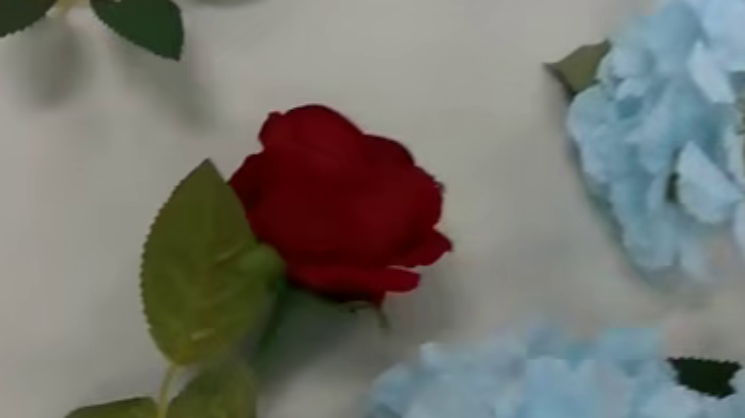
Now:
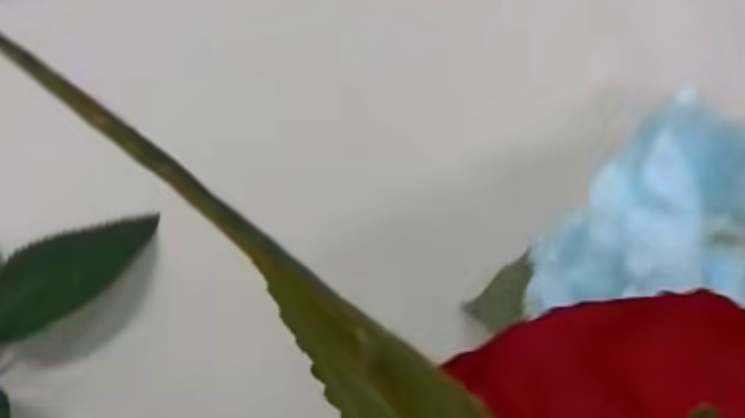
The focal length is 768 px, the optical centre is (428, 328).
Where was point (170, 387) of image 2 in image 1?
[297, 51]
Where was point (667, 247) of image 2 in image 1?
[737, 23]
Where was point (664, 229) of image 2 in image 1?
[738, 10]
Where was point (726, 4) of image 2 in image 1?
out of view
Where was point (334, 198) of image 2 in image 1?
out of view
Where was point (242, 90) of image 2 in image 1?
out of view
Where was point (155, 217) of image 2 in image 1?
out of view
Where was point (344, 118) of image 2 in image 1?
out of view
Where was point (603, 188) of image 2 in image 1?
out of view
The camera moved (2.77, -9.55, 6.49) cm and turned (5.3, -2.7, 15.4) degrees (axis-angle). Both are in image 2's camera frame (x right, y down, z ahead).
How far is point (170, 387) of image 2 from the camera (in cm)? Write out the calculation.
In image 1: (297, 51)
Lens distortion: small
Without the rotation = (297, 51) rotated by (-5.3, 2.7, -15.4) degrees = (279, 168)
Shift in y = 168 - 387 = -219 px
Pixels from centre = 168 - 328 = -160 px
Depth = (focal length * move down - pixels from centre * move ahead) / shift = (768 * (-9.55) - (-160) * 6.49) / (-219) = (-7334.4 - (-1038.4)) / (-219) = -6296 / (-219) = 28.7 cm
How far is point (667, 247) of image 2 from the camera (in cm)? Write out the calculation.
In image 1: (737, 23)
Lens distortion: small
Without the rotation = (737, 23) rotated by (-5.3, 2.7, -15.4) degrees = (686, 24)
Shift in y = 24 - 247 = -223 px
Pixels from centre = 24 - 328 = -304 px
Depth = (focal length * move down - pixels from centre * move ahead) / shift = (768 * (-9.55) - (-304) * 6.49) / (-223) = (-7334.4 - (-1972.96)) / (-223) = -5361.44 / (-223) = 24.0 cm
